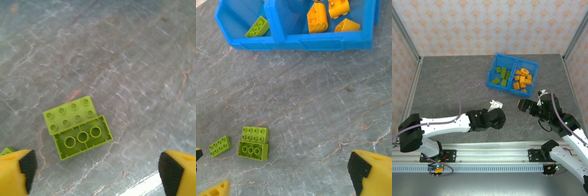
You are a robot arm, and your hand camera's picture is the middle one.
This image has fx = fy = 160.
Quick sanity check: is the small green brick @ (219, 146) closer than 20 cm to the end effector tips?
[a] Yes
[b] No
b
